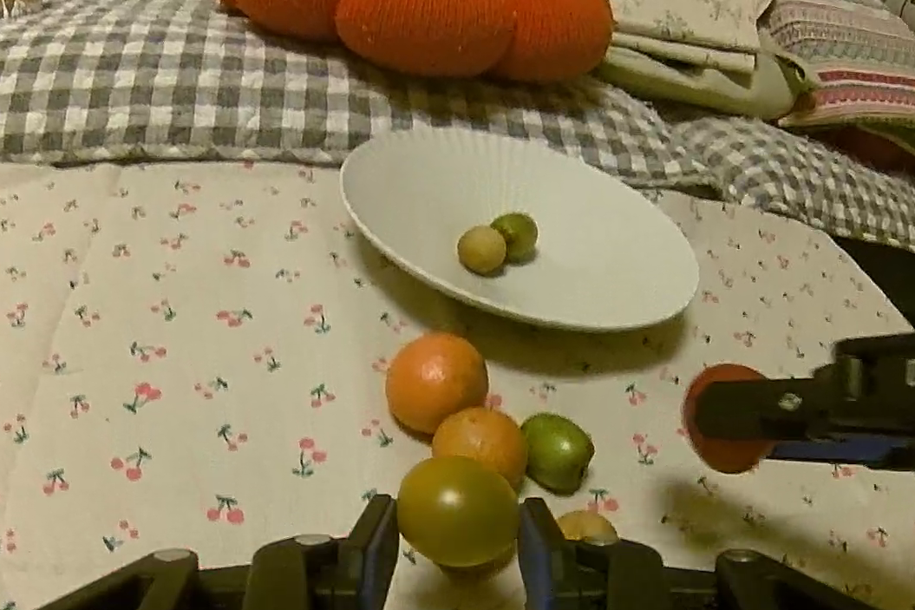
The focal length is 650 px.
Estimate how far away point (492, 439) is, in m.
0.230
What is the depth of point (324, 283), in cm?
31.9
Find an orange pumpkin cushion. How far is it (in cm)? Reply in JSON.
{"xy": [426, 5], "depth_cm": 39.2}
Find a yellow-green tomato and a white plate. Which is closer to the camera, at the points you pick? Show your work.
Yellow-green tomato: at (455, 510), depth: about 15.0 cm
White plate: at (609, 267), depth: about 37.9 cm
Depths: 15.0 < 37.9
Closer to the camera: yellow-green tomato
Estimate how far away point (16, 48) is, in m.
0.349
